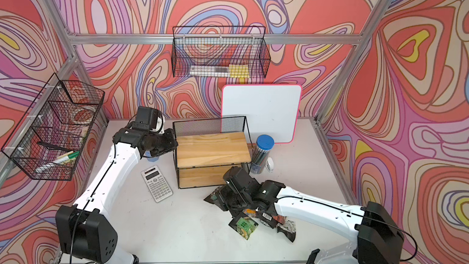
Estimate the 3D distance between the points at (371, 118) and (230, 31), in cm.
65.6
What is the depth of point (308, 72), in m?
1.053
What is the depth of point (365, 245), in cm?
41.7
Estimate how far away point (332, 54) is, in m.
0.984
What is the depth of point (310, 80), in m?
1.093
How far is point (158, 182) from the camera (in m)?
0.966
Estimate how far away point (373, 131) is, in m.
0.871
